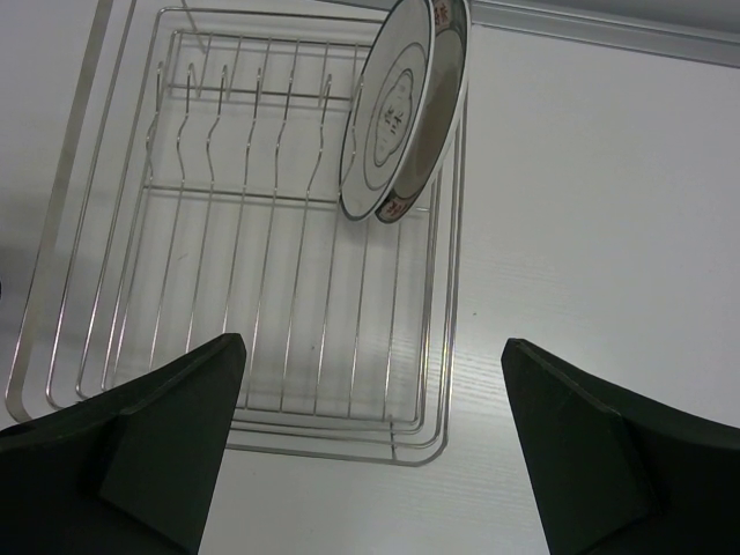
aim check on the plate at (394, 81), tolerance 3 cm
No.

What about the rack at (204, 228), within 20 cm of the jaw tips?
No.

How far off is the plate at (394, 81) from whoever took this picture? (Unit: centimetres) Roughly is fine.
37

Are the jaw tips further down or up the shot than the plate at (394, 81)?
Down.

